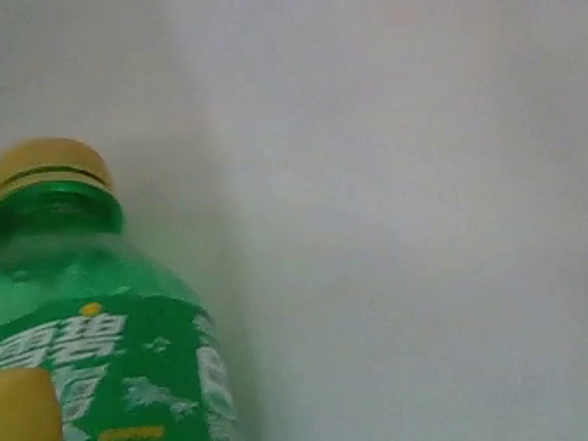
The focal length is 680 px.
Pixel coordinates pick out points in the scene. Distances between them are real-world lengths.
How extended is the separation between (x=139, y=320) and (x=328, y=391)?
50 millimetres

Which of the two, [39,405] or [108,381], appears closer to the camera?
[39,405]

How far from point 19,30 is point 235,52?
0.09 meters

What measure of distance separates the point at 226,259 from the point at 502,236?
75mm

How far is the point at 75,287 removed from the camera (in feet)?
0.48

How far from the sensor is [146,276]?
0.15 m

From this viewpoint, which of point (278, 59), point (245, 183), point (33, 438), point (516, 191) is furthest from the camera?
point (278, 59)

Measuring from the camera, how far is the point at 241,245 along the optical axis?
19.4cm

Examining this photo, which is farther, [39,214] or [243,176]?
[243,176]

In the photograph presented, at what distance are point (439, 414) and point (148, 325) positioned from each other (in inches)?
2.65

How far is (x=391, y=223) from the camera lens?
186 mm

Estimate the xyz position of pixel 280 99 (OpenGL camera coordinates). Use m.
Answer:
(-0.004, 0.039, -0.221)

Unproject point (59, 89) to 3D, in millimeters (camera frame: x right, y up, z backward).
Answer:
(-82, 46, -249)

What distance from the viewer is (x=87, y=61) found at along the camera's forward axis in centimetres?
25.4

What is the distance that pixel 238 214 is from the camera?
20.0 cm

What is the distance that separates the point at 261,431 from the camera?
6.50 inches

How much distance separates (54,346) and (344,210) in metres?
0.09

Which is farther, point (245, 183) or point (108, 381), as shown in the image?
point (245, 183)

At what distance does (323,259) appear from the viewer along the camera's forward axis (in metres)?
0.18

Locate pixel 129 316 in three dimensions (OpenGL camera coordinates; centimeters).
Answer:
(-3.2, -1.9, -14.2)

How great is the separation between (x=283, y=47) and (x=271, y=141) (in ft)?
0.14

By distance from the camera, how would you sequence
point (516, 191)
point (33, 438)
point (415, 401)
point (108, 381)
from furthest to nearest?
point (516, 191)
point (415, 401)
point (108, 381)
point (33, 438)

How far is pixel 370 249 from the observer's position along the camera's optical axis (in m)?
0.18
